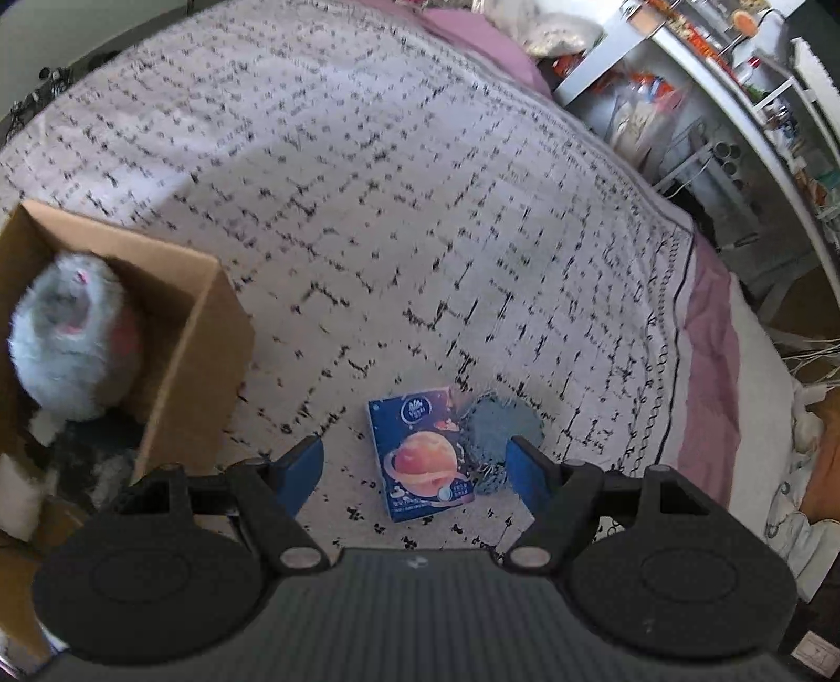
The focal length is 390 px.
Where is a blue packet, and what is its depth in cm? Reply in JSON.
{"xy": [415, 427], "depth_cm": 21.2}
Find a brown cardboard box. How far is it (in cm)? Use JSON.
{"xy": [197, 330], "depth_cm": 12.5}
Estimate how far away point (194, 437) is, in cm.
14.3
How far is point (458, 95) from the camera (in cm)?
38.5
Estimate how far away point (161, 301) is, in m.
0.17
